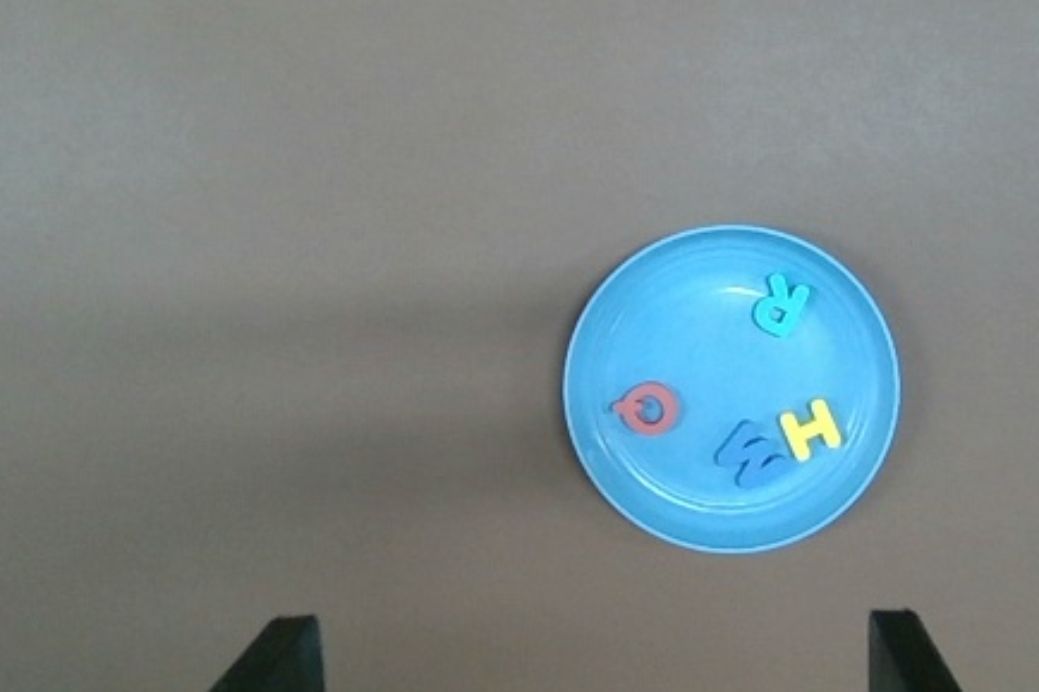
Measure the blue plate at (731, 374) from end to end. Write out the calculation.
True span ≈ 19.6 cm
Endpoints: (566, 389), (898, 389)
Span in the image = 898 - 566 = 332 px
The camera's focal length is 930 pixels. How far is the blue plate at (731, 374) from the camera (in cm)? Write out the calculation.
Distance = focal length × true span / span in the image = 930 × 19.6 / 332 = 54.9 cm
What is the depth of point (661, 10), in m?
0.547
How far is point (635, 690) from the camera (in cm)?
59.3
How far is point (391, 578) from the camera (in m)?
0.590
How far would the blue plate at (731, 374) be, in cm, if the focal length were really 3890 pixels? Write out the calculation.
Distance = focal length × true span / span in the image = 3890 × 19.6 / 332 = 229.7 cm
